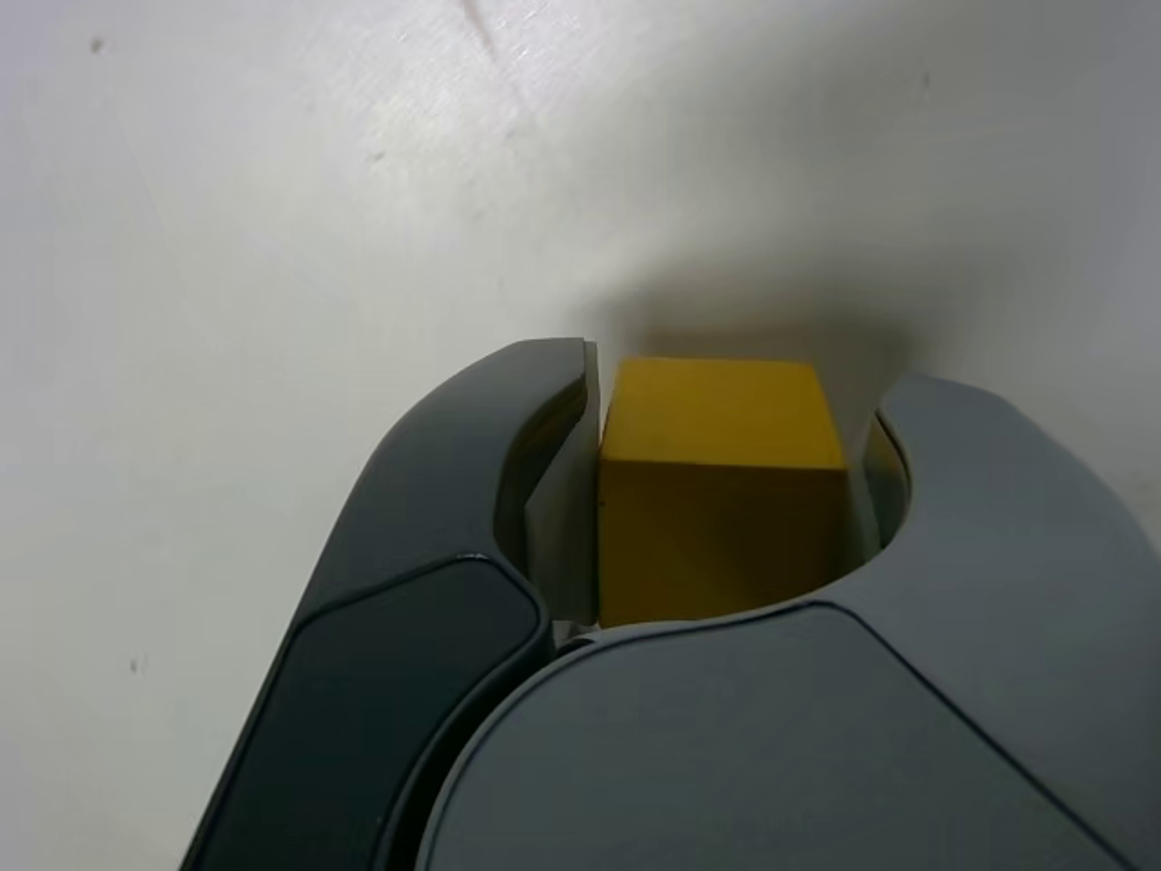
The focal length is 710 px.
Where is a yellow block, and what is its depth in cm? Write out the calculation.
Location: (722, 470)
Edges: (601, 491), (846, 491)
Size in the image = 846 - 601 = 245 px
True size ≈ 3.7 cm
Distance = focal length · true size / size in the image = 710 · 3.7 / 245 = 10.7 cm
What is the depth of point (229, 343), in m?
0.193
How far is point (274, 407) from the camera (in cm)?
20.1
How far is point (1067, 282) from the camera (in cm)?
16.1
